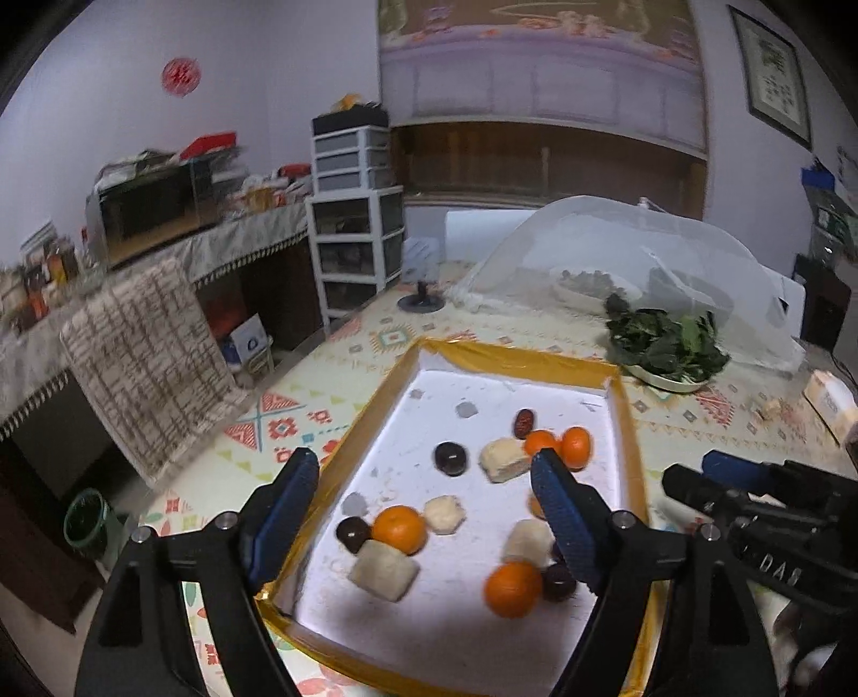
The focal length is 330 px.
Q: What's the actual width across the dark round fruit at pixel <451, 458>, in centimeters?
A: 2.6 centimeters, roughly.
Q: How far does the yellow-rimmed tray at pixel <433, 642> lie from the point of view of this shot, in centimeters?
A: Maybe 14.6 centimeters.
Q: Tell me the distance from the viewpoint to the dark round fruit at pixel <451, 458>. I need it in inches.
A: Roughly 9.9 inches from the viewpoint.
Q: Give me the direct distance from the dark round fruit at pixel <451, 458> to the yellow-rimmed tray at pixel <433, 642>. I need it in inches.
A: Estimated: 5.6 inches.
